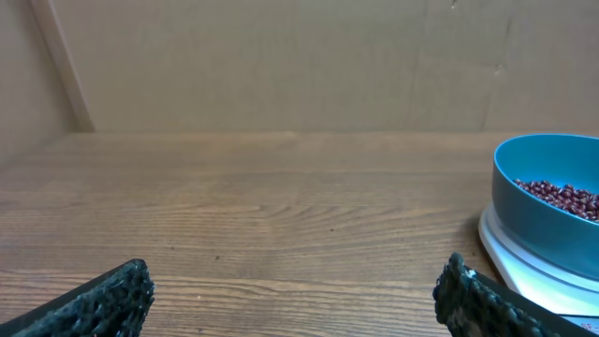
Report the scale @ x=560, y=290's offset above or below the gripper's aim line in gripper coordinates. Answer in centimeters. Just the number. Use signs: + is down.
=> 12.9
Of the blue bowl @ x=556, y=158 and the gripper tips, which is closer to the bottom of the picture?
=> The gripper tips.
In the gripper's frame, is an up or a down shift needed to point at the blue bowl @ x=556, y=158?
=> down
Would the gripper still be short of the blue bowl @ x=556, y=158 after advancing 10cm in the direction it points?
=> Yes.
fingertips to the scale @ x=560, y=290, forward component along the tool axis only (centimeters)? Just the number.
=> 11.1
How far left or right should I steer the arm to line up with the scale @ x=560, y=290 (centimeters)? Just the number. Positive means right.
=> 21.7
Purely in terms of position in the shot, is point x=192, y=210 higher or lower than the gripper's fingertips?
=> Higher.
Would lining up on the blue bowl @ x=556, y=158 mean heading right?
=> Yes.
